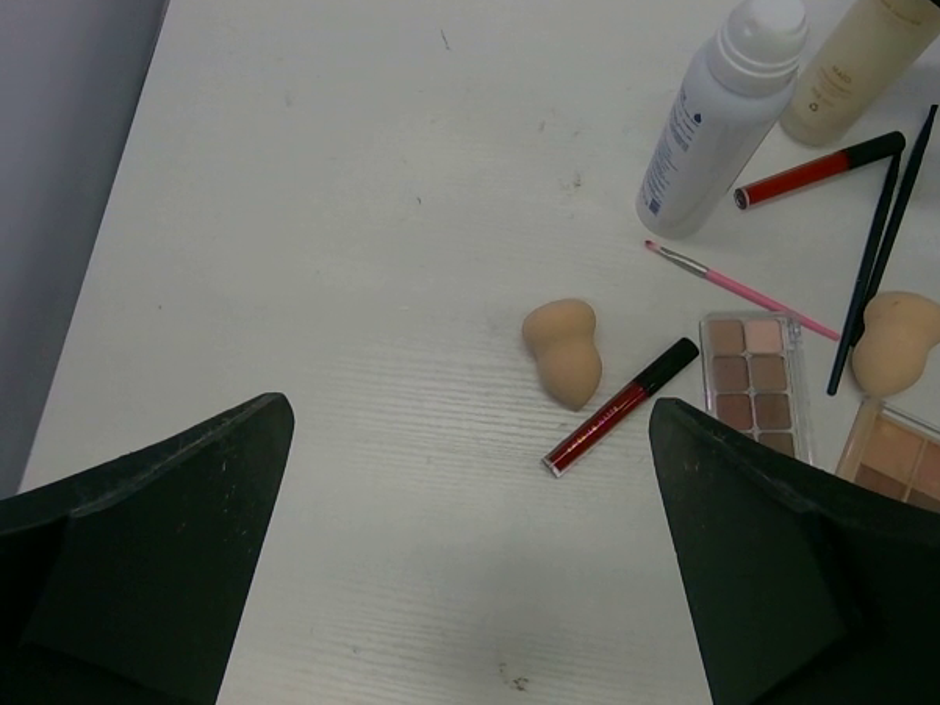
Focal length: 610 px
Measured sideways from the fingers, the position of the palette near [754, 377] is fifteen centimetres to the right.
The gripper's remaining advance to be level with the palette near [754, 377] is eleven centimetres.
